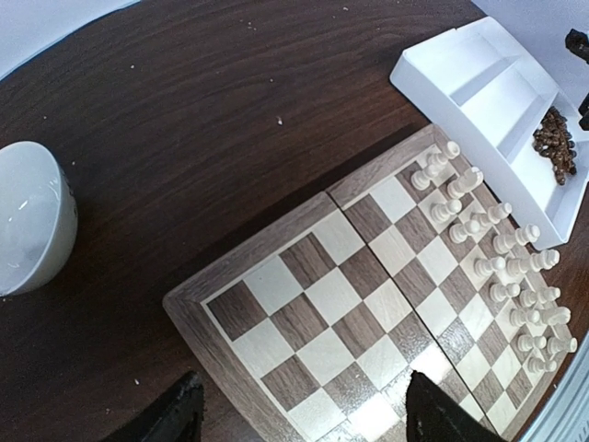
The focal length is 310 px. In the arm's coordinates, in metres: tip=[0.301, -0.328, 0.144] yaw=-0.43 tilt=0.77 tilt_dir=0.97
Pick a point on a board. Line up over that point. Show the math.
Board: at (311, 322)
Going straight down, the gripper lands at: (280, 360)
Gap right in the picture ~ 0.021 m
Gap up in the picture ~ 0.026 m
Picture right, in the arm's axes = (cos(yaw), sin(yaw)) = (cos(-0.43), sin(-0.43)) = (0.909, -0.417)
Picture up, in the arm's axes = (-sin(yaw), cos(yaw)) = (0.417, 0.909)
Move = gap right * picture right + gap up * picture up = 0.021 * (0.909, -0.417) + 0.026 * (0.417, 0.909) = (0.030, 0.015) m
Target = tip + move = (0.301, -0.328) + (0.030, 0.015) = (0.331, -0.313) m
Distance to move = sqrt(0.030**2 + 0.015**2) = 0.034 m
Already lined up (within 0.02 m)? 0.034 >= 0.02, so no
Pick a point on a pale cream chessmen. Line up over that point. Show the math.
Pale cream chessmen: at (528, 234)
Going straight down, the gripper lands at: (280, 360)
Gap right in the picture ~ 0.192 m
Gap up in the picture ~ 0.083 m
Picture right, in the arm's axes = (cos(yaw), sin(yaw)) = (cos(-0.43), sin(-0.43)) = (0.909, -0.417)
Picture up, in the arm's axes = (-sin(yaw), cos(yaw)) = (0.417, 0.909)
Move = gap right * picture right + gap up * picture up = 0.192 * (0.909, -0.417) + 0.083 * (0.417, 0.909) = (0.209, -0.005) m
Target = tip + move = (0.301, -0.328) + (0.209, -0.005) = (0.510, -0.333) m
Distance to move = sqrt(0.209**2 + (-0.005)**2) = 0.209 m
Already lined up (within 0.02 m)? 0.209 >= 0.02, so no
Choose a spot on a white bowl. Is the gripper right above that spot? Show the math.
White bowl: at (38, 203)
Going straight down, the gripper lands at: (280, 360)
Gap right in the picture ~ -0.211 m
Gap up in the picture ~ 0.103 m
Picture right, in the arm's axes = (cos(yaw), sin(yaw)) = (cos(-0.43), sin(-0.43)) = (0.909, -0.417)
Picture up, in the arm's axes = (-sin(yaw), cos(yaw)) = (0.417, 0.909)
Move = gap right * picture right + gap up * picture up = -0.211 * (0.909, -0.417) + 0.103 * (0.417, 0.909) = (-0.149, 0.182) m
Target = tip + move = (0.301, -0.328) + (-0.149, 0.182) = (0.152, -0.146) m
Distance to move = sqrt((-0.149)**2 + 0.182**2) = 0.235 m
Lined up (within 0.02 m)? 0.235 >= 0.02, so no
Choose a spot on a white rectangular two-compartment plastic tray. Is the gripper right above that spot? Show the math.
White rectangular two-compartment plastic tray: at (475, 82)
Going straight down, the gripper lands at: (280, 360)
Gap right in the picture ~ 0.250 m
Gap up in the picture ~ 0.316 m
Picture right, in the arm's axes = (cos(yaw), sin(yaw)) = (cos(-0.43), sin(-0.43)) = (0.909, -0.417)
Picture up, in the arm's axes = (-sin(yaw), cos(yaw)) = (0.417, 0.909)
Move = gap right * picture right + gap up * picture up = 0.250 * (0.909, -0.417) + 0.316 * (0.417, 0.909) = (0.359, 0.183) m
Target = tip + move = (0.301, -0.328) + (0.359, 0.183) = (0.660, -0.145) m
Distance to move = sqrt(0.359**2 + 0.183**2) = 0.403 m
Lined up (within 0.02 m)? 0.403 >= 0.02, so no
